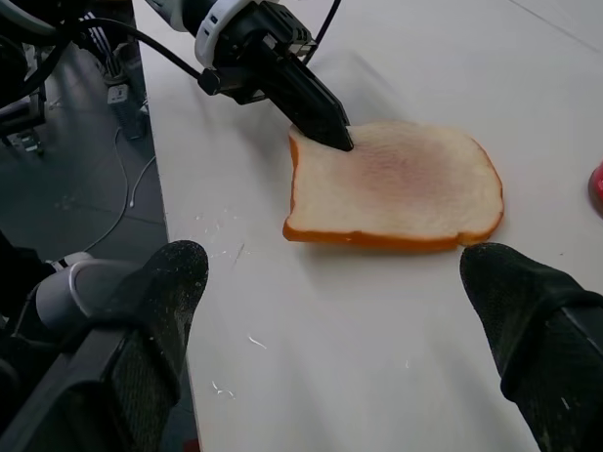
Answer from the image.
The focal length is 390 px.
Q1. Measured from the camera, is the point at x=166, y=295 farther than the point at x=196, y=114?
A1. No

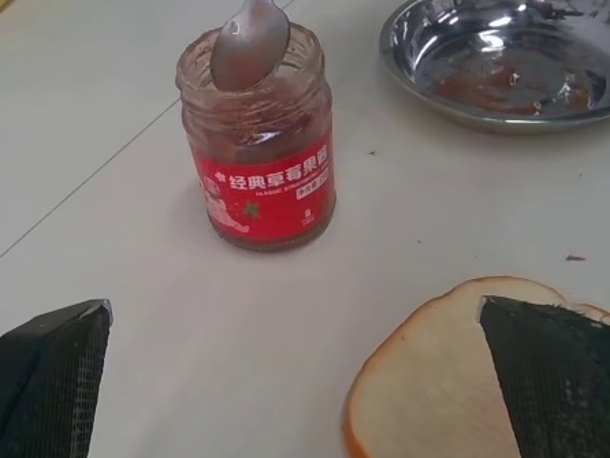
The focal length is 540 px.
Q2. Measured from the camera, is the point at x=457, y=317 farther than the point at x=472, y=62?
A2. No

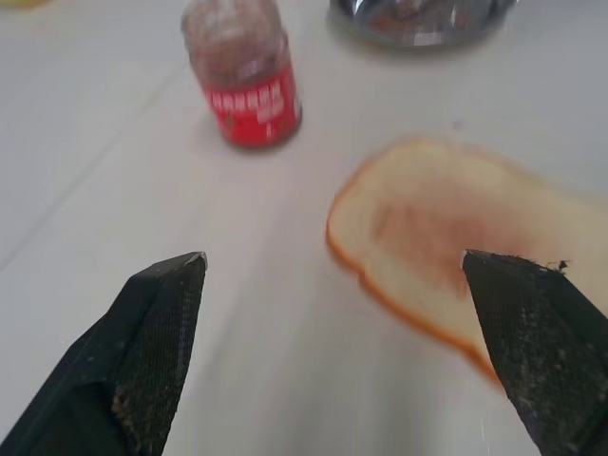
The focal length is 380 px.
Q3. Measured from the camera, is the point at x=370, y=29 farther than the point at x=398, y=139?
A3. Yes

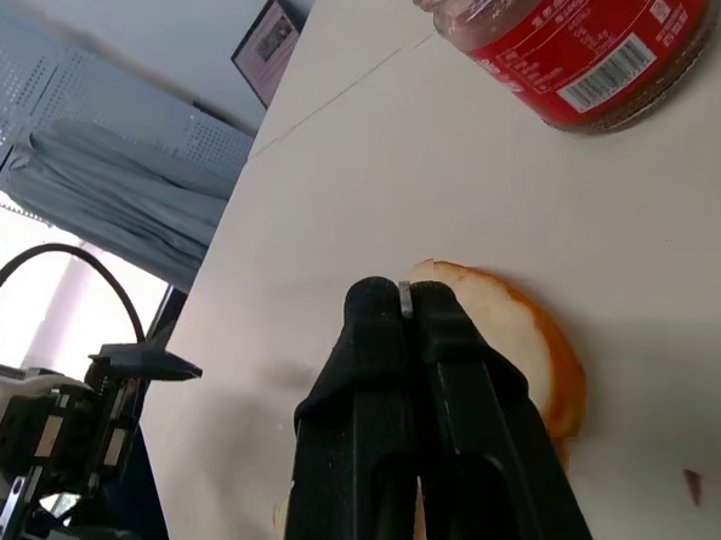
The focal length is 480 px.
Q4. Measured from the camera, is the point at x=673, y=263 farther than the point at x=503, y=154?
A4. No

